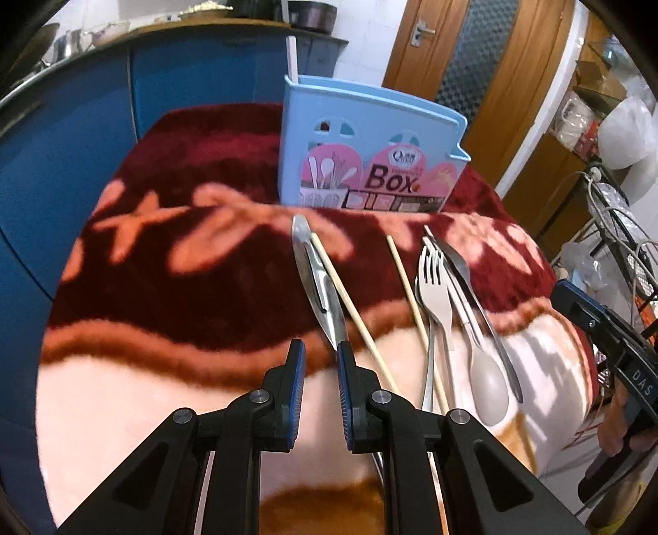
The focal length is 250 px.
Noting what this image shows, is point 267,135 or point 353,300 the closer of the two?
point 353,300

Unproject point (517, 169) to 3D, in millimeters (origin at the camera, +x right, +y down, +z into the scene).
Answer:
(1110, -641, 1029)

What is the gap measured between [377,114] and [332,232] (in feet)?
0.333

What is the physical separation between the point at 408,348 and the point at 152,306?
169 mm

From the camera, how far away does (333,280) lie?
0.167 meters

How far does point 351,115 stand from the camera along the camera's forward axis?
0.157 m

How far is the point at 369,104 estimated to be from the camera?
0.491ft

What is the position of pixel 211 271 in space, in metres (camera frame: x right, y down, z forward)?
(-0.075, -0.007, 0.160)

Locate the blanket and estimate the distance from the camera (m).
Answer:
(185, 288), 0.149 m

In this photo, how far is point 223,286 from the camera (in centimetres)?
15.5

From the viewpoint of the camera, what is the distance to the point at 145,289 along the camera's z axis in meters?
0.141

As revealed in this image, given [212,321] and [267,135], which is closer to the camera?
[212,321]

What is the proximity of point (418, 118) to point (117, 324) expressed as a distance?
26.4 cm

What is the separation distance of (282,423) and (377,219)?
0.641 ft

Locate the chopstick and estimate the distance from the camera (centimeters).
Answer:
[350,305], 16.0 centimeters

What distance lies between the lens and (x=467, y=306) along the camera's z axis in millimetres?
177

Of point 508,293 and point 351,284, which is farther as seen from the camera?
point 508,293

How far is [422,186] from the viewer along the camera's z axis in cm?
22.4

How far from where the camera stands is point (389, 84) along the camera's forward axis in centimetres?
106.3
